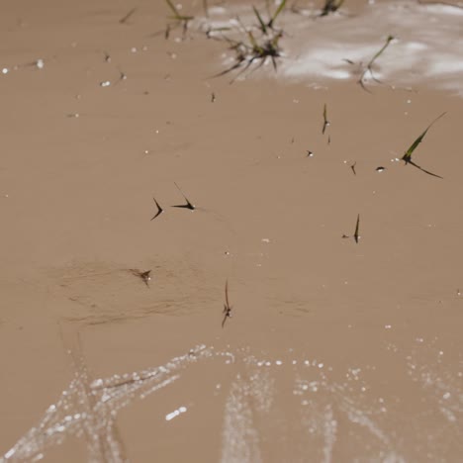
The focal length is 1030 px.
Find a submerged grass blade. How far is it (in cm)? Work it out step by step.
Position in the image: (372, 62)
Endpoints: (361, 86), (390, 36)
Apparent span = sqrt((390 - 361)^2 + (86 - 36)^2) = 58 px
Physical span ≈ 10.0 cm
Depth = focal length * physical span / apparent span = 1030 * 10.0 / 58 = 177.6 cm
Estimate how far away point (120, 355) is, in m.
1.35
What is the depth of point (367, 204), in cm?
152.0
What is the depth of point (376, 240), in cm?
146.7
